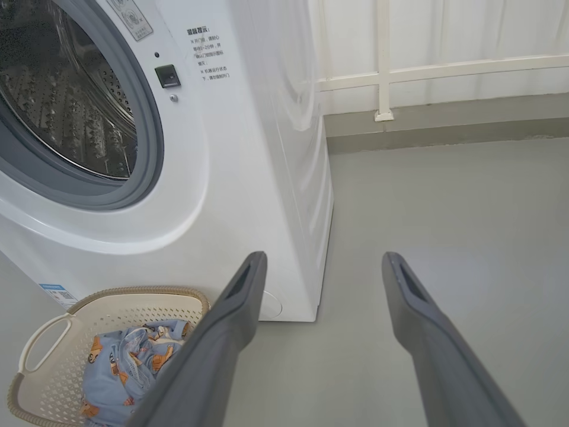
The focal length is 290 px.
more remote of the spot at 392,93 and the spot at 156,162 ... The spot at 392,93.
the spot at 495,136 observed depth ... 0.927 m.
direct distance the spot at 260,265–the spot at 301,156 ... 0.394 m.
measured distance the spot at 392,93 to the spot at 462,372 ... 1.195 m.
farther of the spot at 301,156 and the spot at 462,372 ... The spot at 301,156.
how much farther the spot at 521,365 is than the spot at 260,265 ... 0.315 m.
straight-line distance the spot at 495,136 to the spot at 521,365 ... 0.798 m.
